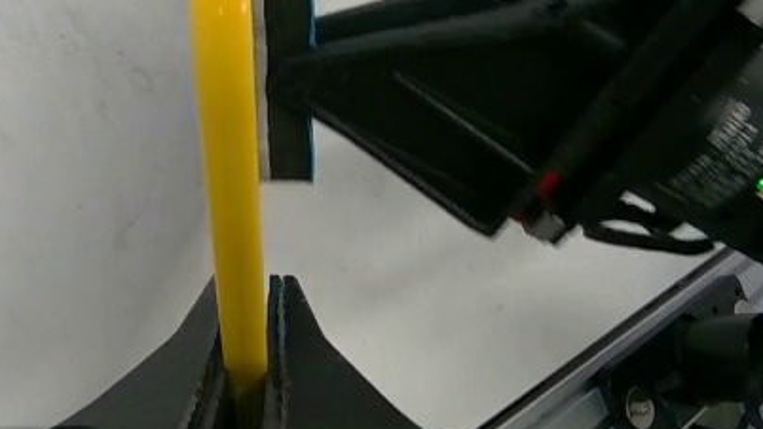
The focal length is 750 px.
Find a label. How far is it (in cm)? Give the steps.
Pixel: (735, 154)
Opposite edges: (695, 203), (753, 126)
Size in the image = sqrt((753 - 695)^2 + (203 - 126)^2) = 96 px
Actual size ≈ 2.7 cm
Distance from the camera = focal length * actual size / size in the image = 750 * 2.7 / 96 = 21.1 cm
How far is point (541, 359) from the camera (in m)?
0.492
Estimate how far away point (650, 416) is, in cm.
51.6
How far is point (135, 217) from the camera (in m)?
0.367
